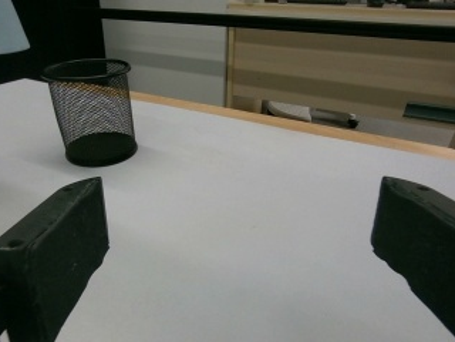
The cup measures 7.6cm across.
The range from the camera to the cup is 31.4cm.
